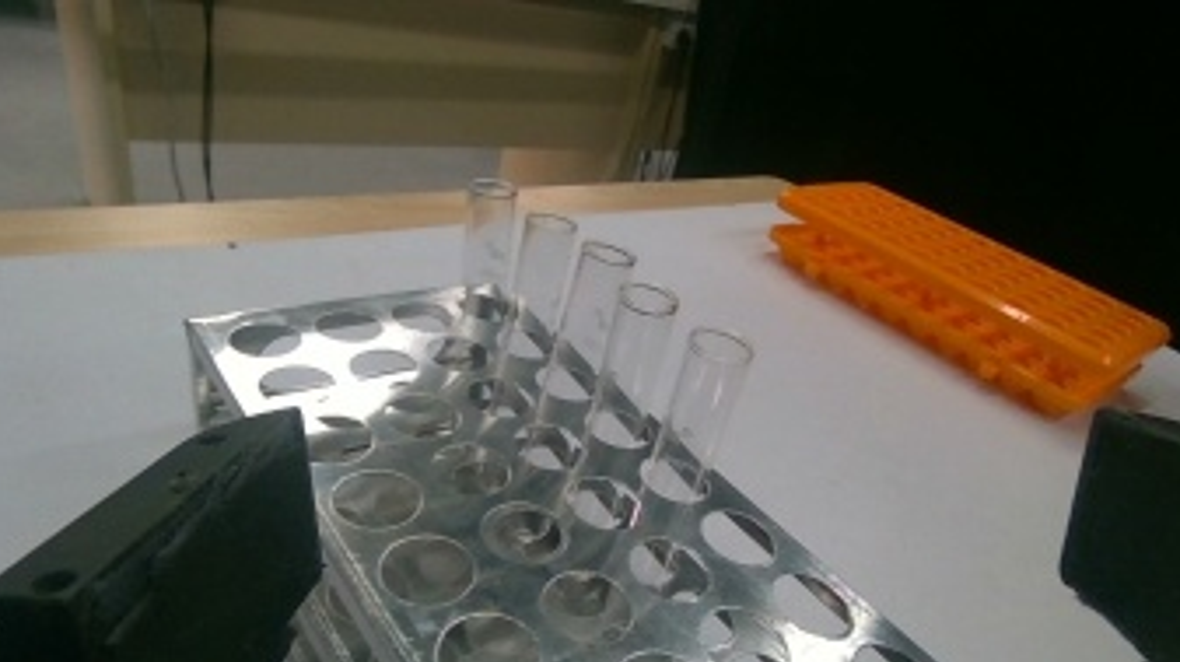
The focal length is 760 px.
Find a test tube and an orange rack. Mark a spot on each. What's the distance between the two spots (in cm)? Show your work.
Test tube: at (491, 194), depth ≈ 22.7 cm
Orange rack: at (1027, 327), depth ≈ 43.2 cm
Gap in the image plane ≈ 27.5 cm
Depth gap = 43.2 - 22.7 = 20.5 cm
Distance = √(gap in the image plane² + depth gap²) = √(27.5² + 20.5²) = 34.3 cm
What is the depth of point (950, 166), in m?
1.186
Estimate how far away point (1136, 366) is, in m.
0.465
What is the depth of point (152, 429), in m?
0.273
